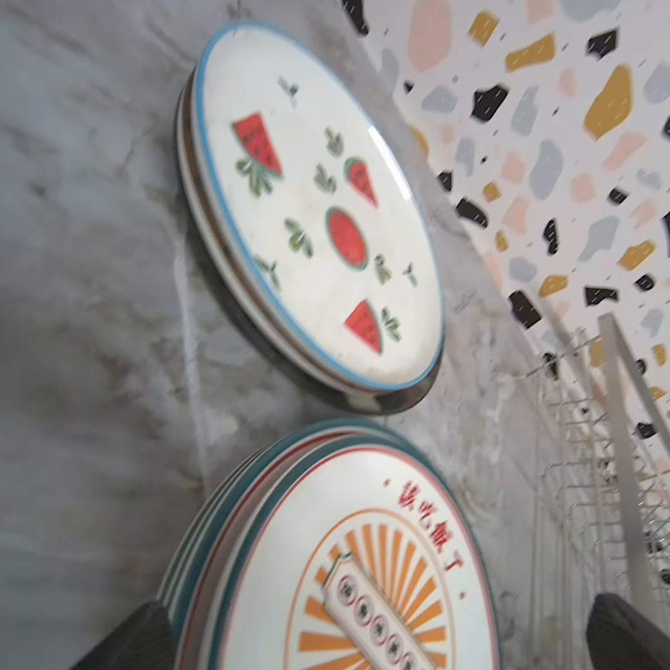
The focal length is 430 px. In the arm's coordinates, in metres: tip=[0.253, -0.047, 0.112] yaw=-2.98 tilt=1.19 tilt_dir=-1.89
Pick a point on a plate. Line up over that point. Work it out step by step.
Plate: pixel (319, 220)
Going straight down, the gripper lands at: (232, 622)
Gap right in the picture ≈ 0.029 m
Gap up in the picture ≈ 0.188 m
Picture right, in the arm's axes = (cos(yaw), sin(yaw)) = (cos(-2.98), sin(-2.98)) = (-0.987, -0.161)
Picture up, in the arm's axes = (-sin(yaw), cos(yaw)) = (0.161, -0.987)
Move = gap right * picture right + gap up * picture up = 0.029 * (-0.987, -0.161) + 0.188 * (0.161, -0.987) = (0.002, -0.190) m
New position = tip + move = (0.253, -0.047) + (0.002, -0.190) = (0.255, -0.237) m
Distance to move = sqrt(0.002^2 + (-0.190)^2) = 0.190 m
Lined up before moving (within 0.02 m)? 0.190 >= 0.02, so no
